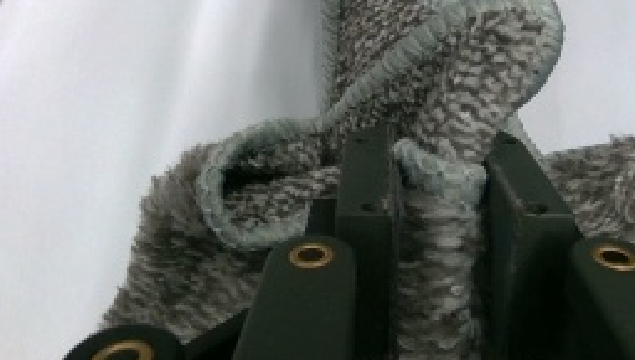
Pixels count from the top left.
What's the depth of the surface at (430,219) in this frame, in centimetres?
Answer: That's 9.1 centimetres.
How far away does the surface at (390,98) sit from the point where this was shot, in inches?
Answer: Somewhere near 4.3 inches.
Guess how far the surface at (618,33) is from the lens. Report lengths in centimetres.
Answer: The depth is 22.0 centimetres.
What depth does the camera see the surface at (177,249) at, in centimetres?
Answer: Close to 11.8 centimetres.
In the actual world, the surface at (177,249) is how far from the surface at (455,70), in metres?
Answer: About 0.068 metres apart.
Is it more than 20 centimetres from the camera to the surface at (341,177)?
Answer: no
